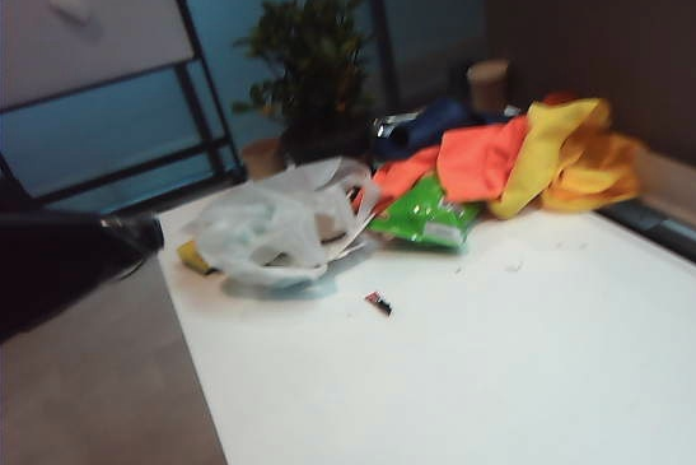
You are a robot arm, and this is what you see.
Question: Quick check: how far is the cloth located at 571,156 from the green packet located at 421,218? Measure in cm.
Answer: 24.5 cm

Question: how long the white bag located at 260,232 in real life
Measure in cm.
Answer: 24.1 cm

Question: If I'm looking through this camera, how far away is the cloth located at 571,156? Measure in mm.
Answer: 835 mm

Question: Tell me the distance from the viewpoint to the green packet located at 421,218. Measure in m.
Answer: 0.777 m

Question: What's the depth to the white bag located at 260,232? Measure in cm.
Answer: 75.0 cm

